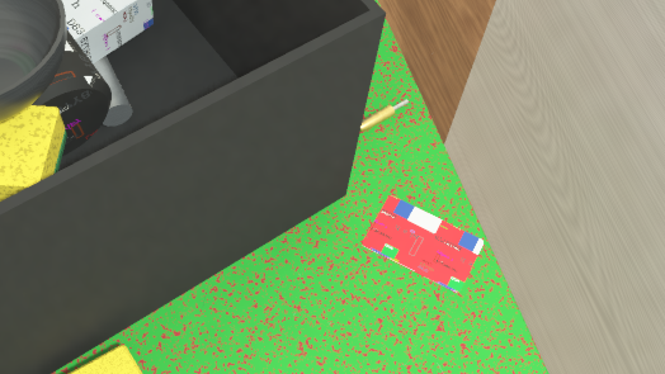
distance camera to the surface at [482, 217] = 55.4 inches
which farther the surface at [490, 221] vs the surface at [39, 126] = the surface at [490, 221]
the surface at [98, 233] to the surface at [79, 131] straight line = 5.2 inches
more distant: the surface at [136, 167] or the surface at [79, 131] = the surface at [79, 131]
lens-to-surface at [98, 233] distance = 22.6 inches
